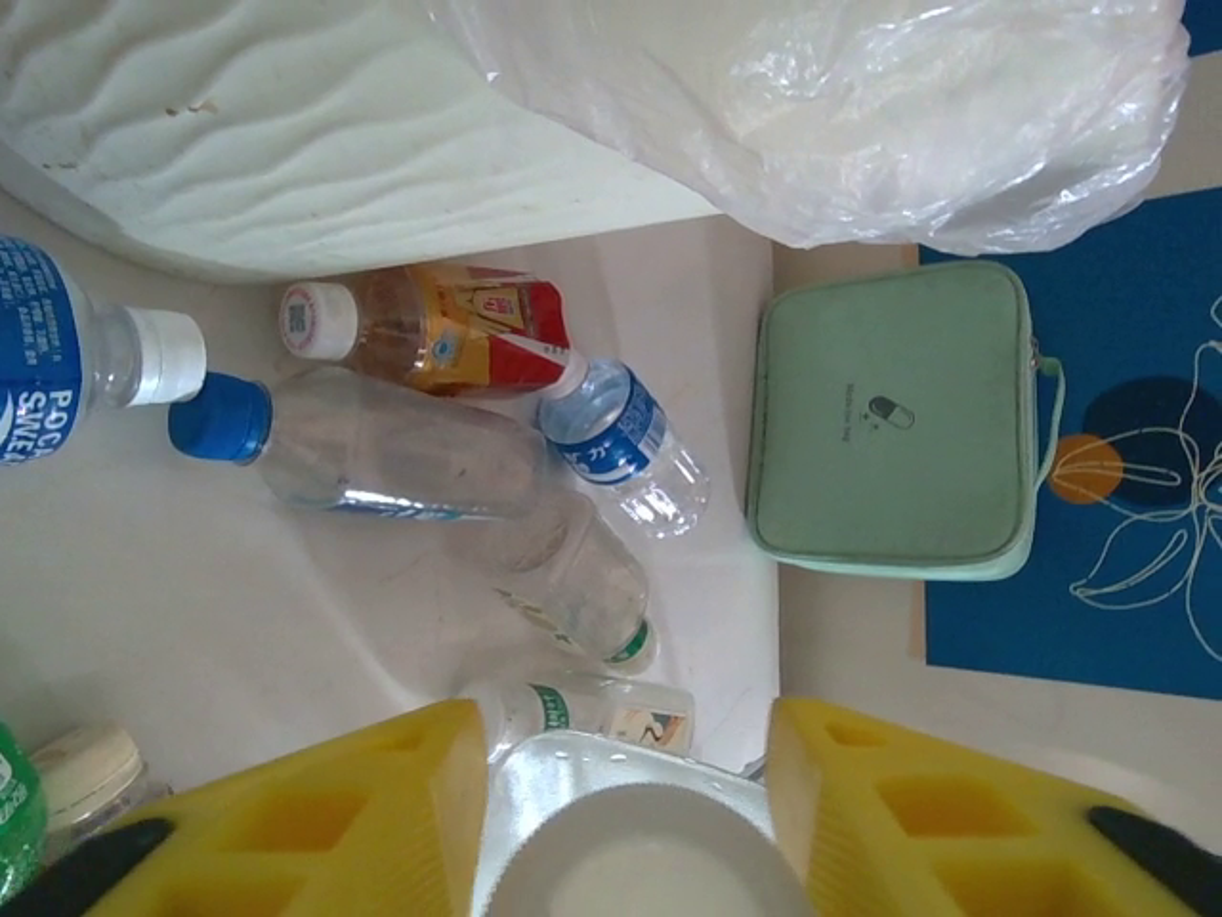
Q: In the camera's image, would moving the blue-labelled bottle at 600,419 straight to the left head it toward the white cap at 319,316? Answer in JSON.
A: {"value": "yes"}
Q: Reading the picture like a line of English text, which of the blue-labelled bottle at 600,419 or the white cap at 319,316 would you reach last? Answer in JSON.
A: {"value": "the blue-labelled bottle"}
